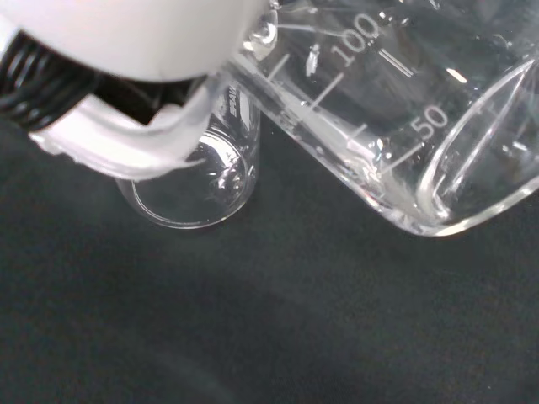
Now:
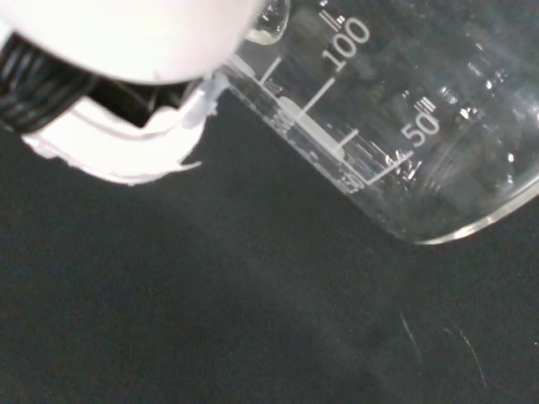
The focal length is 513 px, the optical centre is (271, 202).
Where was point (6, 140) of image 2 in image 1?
[81, 245]
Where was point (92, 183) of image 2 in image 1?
[163, 268]
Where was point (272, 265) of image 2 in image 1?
[368, 319]
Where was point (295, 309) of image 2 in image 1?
[408, 365]
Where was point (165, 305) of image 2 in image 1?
[255, 382]
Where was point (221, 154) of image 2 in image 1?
[287, 214]
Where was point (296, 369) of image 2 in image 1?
out of view
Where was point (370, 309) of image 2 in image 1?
[507, 351]
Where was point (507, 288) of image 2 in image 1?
out of view
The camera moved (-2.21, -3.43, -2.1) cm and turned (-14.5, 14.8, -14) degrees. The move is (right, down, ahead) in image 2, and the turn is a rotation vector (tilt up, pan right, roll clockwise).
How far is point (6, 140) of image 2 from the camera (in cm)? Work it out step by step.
Match in image 1: (81, 245)
Lens distortion: small
With the camera's turn undone = (81, 245) rotated by (14.5, -14.8, 14) degrees = (-85, 37)
Shift in y = 37 − 140 = -103 px
Pixels from centre = 37 − 202 = -165 px
Depth = (focal length × move down − pixels from centre × move ahead) ÷ shift = (513 × (-3.43) − (-165) × (-2.1)) ÷ (-103) = (-1759.59 − 346.5) ÷ (-103) = -2106.09 ÷ (-103) = 20.4 cm
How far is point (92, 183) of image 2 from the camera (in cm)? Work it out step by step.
Match in image 1: (163, 268)
Lens distortion: small
With the camera's turn undone = (163, 268) rotated by (14.5, -14.8, 14) degrees = (15, 89)
Shift in y = 89 − 183 = -94 px
Pixels from centre = 89 − 202 = -113 px
Depth = (focal length × move down − pixels from centre × move ahead) ÷ shift = (513 × (-3.43) − (-113) × (-2.1)) ÷ (-94) = (-1759.59 − 237.3) ÷ (-94) = -1996.89 ÷ (-94) = 21.2 cm
